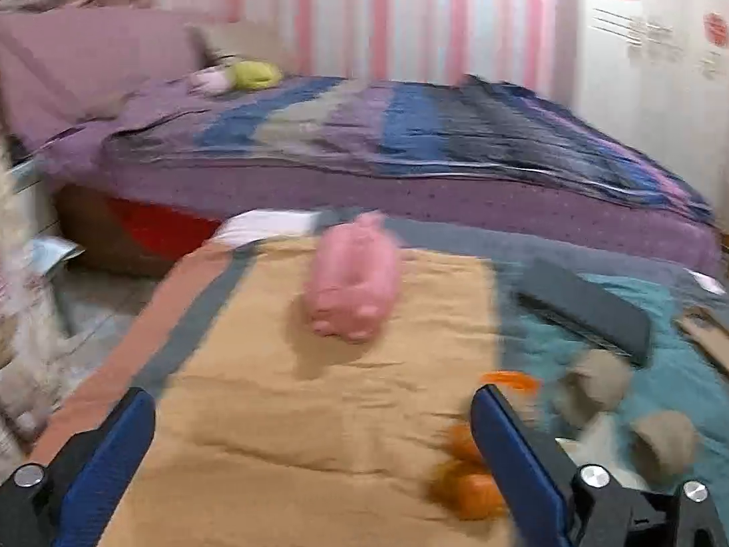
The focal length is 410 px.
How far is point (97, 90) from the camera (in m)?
1.427
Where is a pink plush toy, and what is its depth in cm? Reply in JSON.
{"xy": [352, 286], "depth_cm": 29.4}
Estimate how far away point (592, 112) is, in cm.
172.3
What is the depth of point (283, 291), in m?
0.371
